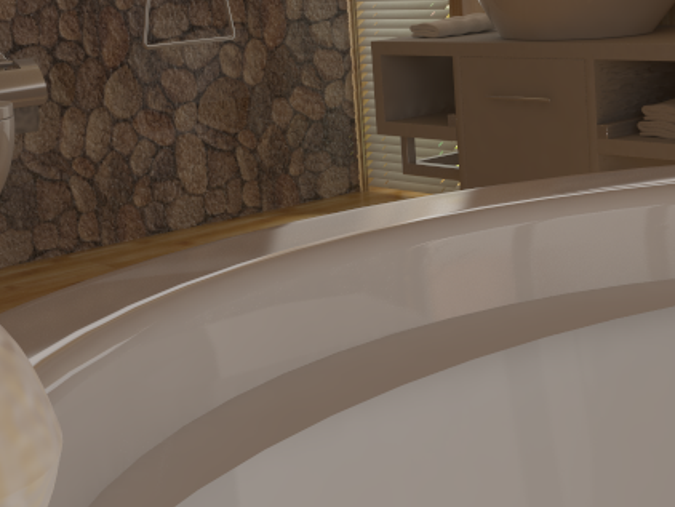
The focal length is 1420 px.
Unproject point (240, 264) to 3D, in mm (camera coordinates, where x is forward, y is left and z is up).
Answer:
(702, 48, -5)

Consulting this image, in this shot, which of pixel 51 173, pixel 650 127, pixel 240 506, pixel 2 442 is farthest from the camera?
pixel 51 173

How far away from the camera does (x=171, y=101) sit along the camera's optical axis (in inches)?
170

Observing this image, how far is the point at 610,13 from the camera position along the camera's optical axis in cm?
342

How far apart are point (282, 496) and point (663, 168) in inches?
13.6

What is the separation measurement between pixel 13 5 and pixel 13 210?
580 mm

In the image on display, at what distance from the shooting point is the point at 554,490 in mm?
810

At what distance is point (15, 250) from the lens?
4.05 metres

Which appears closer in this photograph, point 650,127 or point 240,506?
point 240,506

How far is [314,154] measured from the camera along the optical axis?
4.70 metres

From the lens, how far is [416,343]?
29.0 inches

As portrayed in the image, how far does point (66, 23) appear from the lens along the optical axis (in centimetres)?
406

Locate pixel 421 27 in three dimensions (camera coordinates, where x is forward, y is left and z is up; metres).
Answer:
(3.93, -0.24, 0.63)

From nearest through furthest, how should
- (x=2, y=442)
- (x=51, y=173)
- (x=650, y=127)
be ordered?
1. (x=2, y=442)
2. (x=650, y=127)
3. (x=51, y=173)

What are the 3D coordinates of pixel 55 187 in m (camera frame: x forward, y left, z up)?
(4.11, 0.82, 0.19)

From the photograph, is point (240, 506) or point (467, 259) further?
point (467, 259)

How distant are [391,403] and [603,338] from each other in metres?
0.14

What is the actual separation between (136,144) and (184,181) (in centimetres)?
21

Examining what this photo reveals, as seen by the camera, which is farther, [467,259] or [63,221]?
[63,221]

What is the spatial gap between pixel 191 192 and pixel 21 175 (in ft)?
1.91

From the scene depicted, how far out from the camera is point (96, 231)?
4.21 m

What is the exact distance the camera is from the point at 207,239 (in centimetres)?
427

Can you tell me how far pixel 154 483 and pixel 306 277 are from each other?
172mm
